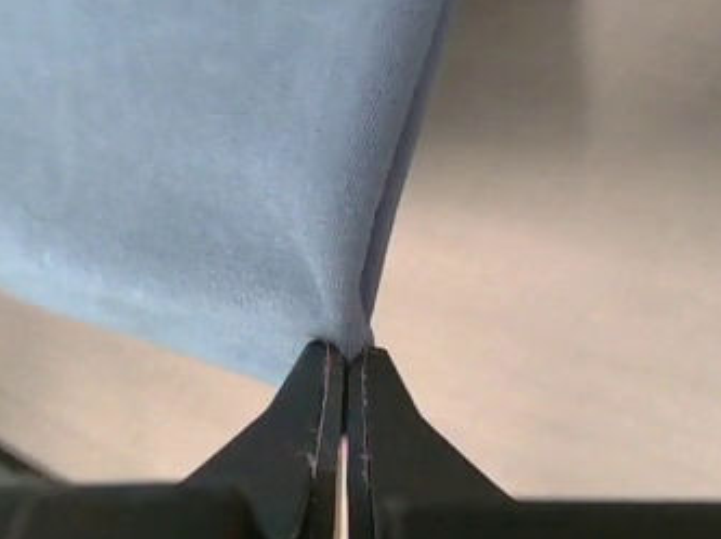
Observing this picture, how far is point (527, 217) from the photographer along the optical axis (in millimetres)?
208

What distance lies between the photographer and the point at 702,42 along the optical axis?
0.548 feet

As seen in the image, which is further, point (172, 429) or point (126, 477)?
point (126, 477)

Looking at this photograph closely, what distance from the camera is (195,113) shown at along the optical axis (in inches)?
8.82

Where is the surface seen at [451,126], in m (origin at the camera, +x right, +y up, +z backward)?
(0.023, 0.035, -0.210)

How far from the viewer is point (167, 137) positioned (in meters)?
0.230

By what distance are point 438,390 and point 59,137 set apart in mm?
136

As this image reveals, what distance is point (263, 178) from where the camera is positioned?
0.209 meters

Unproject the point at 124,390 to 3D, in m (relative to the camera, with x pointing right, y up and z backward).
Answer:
(-0.098, -0.050, -0.355)

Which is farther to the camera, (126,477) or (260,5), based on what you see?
(126,477)

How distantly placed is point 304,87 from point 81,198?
0.086 meters

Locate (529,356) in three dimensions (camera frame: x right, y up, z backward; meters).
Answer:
(0.045, -0.023, -0.224)

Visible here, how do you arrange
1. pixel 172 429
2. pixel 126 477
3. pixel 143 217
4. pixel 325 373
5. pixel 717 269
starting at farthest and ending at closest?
pixel 126 477 → pixel 172 429 → pixel 143 217 → pixel 717 269 → pixel 325 373

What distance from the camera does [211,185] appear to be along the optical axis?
0.722 ft

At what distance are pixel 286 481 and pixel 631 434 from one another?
15.5 cm

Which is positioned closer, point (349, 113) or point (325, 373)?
point (325, 373)

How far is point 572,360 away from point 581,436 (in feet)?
0.075

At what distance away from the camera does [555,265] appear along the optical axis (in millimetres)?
209

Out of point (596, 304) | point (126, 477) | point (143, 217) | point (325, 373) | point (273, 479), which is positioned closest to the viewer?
point (273, 479)

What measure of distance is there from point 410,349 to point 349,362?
0.397ft

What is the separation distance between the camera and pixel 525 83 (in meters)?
0.193

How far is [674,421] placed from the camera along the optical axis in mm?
207

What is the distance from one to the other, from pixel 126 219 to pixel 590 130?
127 millimetres
